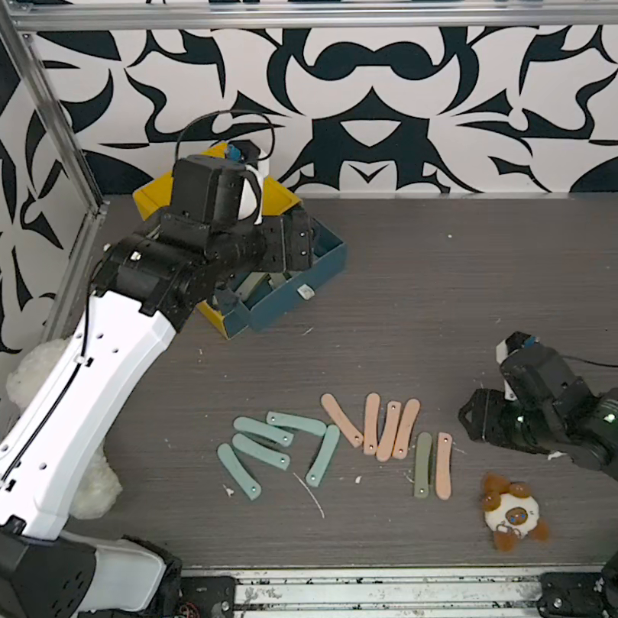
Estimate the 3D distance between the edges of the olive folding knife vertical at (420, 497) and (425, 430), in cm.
9.5
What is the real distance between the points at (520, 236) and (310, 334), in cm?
47.5
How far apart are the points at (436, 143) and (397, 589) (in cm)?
79.0
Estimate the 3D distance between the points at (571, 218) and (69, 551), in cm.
109.8
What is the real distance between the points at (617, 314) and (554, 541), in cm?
44.1
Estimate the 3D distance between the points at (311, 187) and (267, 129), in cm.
16.7
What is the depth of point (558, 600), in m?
0.76
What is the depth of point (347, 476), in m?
0.87
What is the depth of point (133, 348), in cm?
45.4
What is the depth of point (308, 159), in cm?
119.4
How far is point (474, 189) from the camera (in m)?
1.27
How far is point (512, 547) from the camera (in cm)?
78.8
